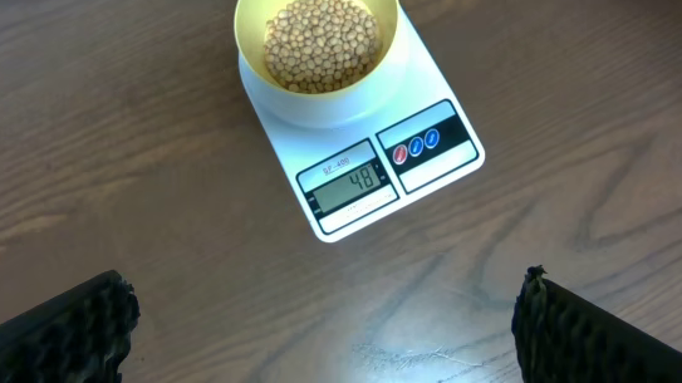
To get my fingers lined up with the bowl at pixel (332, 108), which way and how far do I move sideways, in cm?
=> Right by 0.3 cm.
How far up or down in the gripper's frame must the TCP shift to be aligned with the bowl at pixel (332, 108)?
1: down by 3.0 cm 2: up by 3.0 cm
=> 1
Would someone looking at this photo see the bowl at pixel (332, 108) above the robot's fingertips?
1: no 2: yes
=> 2
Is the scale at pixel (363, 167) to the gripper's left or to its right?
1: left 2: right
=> 2
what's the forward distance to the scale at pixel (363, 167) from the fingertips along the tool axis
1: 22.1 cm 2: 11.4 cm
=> 1
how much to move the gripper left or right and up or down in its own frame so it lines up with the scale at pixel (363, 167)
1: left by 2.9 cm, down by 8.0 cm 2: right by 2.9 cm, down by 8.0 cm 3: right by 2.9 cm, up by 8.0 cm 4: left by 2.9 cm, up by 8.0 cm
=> 2
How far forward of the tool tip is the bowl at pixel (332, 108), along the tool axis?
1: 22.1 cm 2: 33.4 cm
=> 1
